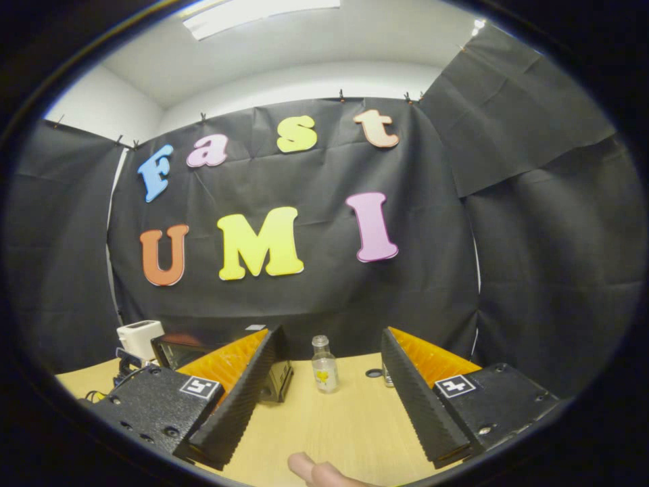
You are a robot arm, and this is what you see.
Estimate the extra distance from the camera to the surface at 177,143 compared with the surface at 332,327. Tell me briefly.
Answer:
Looks like 13 cm.
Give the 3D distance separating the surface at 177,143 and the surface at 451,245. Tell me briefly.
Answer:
Around 153 cm, point to point.
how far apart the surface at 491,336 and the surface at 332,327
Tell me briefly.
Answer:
Around 68 cm, point to point.
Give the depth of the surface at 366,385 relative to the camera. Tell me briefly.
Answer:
Close to 45 cm.
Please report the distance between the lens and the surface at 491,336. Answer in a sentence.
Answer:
It's about 62 cm away.
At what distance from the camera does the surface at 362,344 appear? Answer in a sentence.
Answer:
It's 77 cm away.
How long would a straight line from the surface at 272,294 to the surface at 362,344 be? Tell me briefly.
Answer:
About 42 cm.
